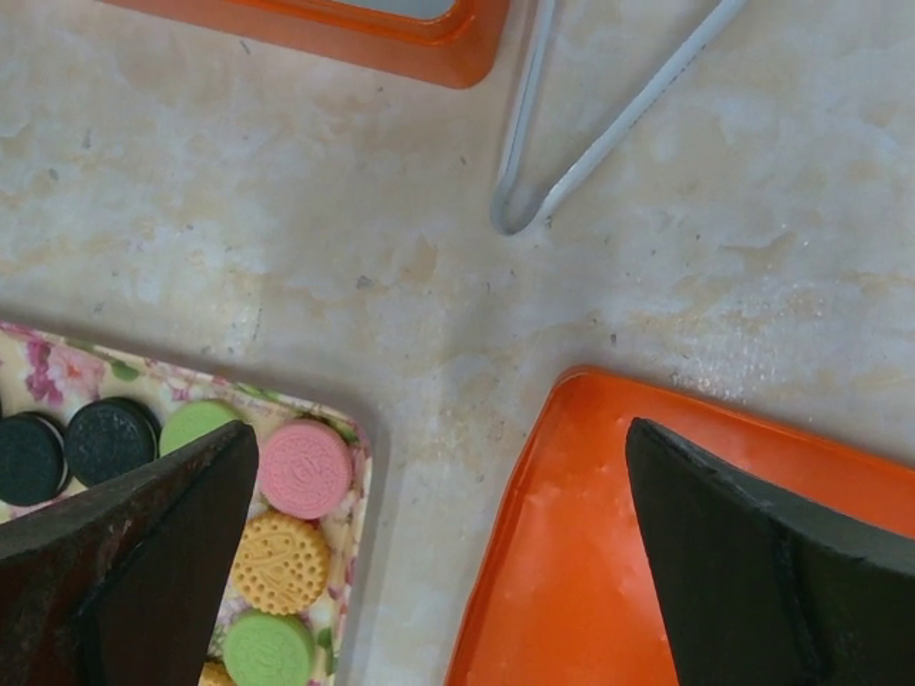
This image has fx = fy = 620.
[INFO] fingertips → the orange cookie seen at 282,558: 0.17 metres
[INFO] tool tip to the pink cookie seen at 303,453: 0.15 metres
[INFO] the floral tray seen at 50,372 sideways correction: left: 0.20 metres
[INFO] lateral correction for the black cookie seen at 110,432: left
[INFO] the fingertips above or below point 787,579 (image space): above
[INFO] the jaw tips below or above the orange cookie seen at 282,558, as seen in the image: above
